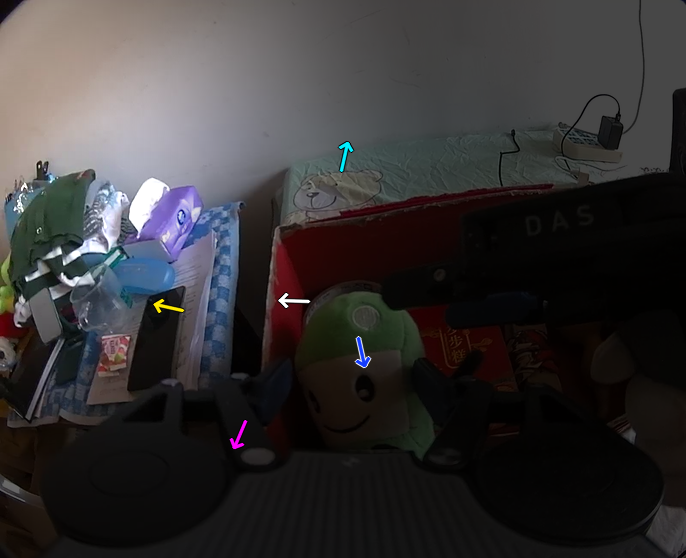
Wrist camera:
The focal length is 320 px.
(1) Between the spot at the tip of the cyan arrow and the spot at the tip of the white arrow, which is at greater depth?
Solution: The spot at the tip of the cyan arrow
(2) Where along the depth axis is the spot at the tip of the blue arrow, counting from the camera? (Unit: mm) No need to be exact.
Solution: 132 millimeters
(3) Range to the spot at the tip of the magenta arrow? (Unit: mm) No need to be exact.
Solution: 60 millimeters
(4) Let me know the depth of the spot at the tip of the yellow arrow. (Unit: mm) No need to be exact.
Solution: 394 millimeters
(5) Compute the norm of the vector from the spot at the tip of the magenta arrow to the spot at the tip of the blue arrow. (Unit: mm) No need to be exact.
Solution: 78 millimeters
